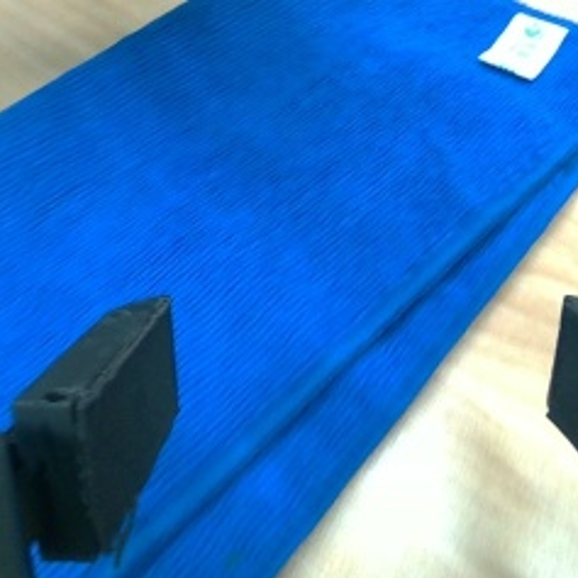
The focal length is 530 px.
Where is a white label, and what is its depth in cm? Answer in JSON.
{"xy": [523, 52], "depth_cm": 19.0}
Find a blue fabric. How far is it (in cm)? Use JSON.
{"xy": [286, 167], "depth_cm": 16.7}
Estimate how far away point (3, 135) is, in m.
0.177
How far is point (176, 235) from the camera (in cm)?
15.3
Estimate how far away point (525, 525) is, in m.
0.115
